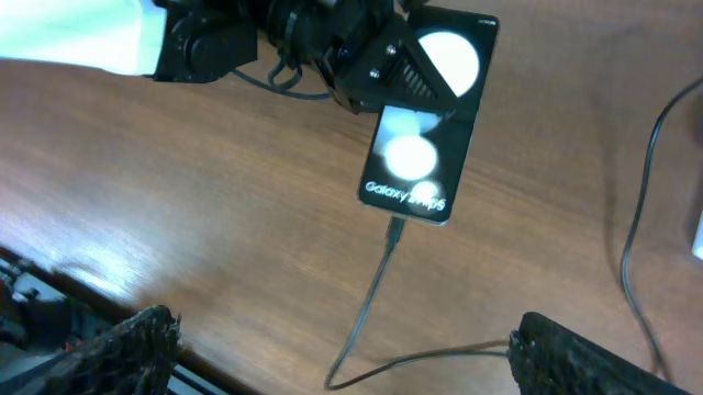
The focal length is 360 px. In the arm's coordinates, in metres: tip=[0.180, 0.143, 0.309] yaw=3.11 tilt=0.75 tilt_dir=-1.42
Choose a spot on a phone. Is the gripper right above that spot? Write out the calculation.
Phone: at (415, 159)
Spot straight below the gripper: (396, 313)
Error right in the picture: about 0.024 m
Error up in the picture: about 0.114 m
Picture right, in the arm's axes = (cos(yaw), sin(yaw)) = (cos(3.11), sin(3.11)) = (-1.000, 0.032)
Picture up, in the arm's axes = (-sin(yaw), cos(yaw)) = (-0.032, -1.000)
Move = error right * picture right + error up * picture up = 0.024 * (-1.000, 0.032) + 0.114 * (-0.032, -1.000) = (-0.028, -0.113) m
New position = tip + move = (0.180, 0.143) + (-0.028, -0.113) = (0.152, 0.030) m
Distance to move = sqrt((-0.028)^2 + (-0.113)^2) = 0.116 m
Lined up (within 0.02 m)? 0.116 >= 0.02, so no
